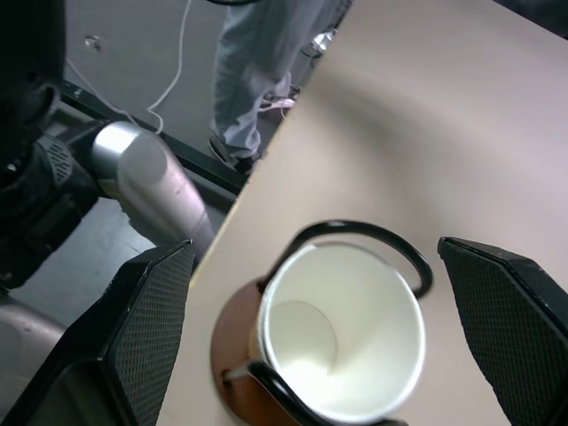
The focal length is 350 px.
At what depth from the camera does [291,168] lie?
30.7 cm

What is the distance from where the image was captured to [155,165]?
1.457 ft

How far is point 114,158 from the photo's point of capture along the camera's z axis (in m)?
0.406

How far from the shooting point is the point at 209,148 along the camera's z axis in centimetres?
117.6

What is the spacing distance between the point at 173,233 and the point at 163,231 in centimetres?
1.5

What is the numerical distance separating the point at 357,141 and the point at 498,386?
0.288m

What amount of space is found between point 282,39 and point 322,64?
1.690ft

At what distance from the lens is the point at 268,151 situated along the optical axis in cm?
31.0

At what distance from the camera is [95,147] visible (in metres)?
0.406

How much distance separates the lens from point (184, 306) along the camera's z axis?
9.3 centimetres

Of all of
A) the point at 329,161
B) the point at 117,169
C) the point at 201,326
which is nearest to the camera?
the point at 201,326

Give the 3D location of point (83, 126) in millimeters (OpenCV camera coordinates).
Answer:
(-235, -105, 419)

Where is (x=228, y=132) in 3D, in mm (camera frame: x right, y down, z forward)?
(-147, -240, 1043)

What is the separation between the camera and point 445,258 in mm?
101

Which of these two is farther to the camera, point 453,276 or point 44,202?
point 44,202

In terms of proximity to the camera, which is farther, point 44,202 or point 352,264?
point 44,202

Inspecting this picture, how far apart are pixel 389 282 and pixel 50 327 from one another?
14.78 inches

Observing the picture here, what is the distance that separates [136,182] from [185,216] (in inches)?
3.84

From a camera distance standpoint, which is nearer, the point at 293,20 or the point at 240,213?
the point at 240,213

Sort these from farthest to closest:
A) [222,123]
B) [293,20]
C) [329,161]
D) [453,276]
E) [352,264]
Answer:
[222,123] > [293,20] > [329,161] > [352,264] > [453,276]

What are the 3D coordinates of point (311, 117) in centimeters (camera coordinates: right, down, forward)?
(3.3, -9.3, 34.0)

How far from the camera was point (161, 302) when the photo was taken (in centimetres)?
7.7

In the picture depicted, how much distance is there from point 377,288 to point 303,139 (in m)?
0.184
